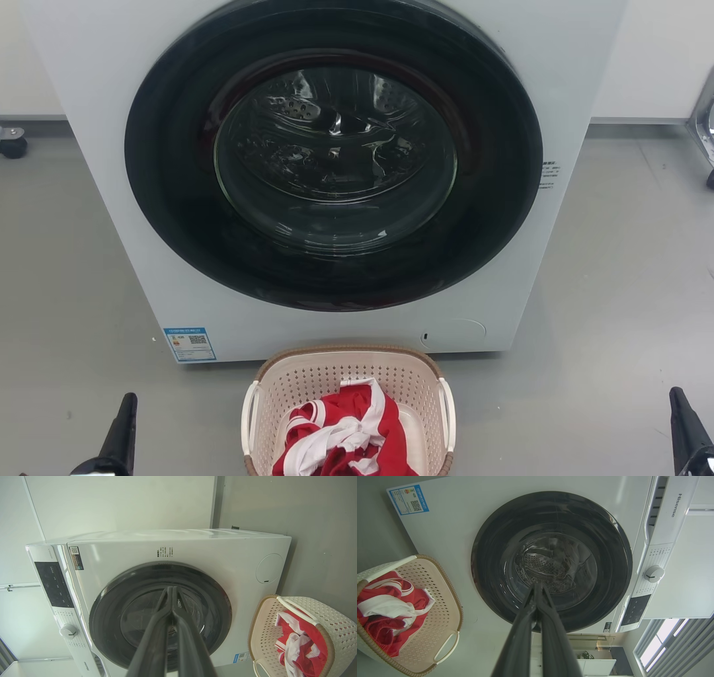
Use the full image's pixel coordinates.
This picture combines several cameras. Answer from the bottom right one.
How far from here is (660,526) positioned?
0.333 m

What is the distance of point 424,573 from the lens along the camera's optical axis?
0.395 meters

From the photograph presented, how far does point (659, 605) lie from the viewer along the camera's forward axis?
0.508 meters

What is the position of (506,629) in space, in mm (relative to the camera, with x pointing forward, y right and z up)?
(608, -130, -211)

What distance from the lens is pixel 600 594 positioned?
446 millimetres

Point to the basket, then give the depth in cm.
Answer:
[438,593], 44.7 cm

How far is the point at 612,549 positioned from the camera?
1.169 ft

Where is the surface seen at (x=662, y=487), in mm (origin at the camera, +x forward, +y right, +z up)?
(292, 294, 221)

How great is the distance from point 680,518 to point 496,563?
1.694ft

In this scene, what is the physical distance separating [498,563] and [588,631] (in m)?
0.447

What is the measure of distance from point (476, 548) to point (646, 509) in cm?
45.6

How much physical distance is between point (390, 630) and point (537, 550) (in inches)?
17.48

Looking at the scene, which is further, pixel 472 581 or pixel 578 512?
pixel 472 581

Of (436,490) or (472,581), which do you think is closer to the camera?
(436,490)

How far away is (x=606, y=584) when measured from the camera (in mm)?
419

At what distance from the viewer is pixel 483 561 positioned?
1.367 feet

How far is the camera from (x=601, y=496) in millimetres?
314
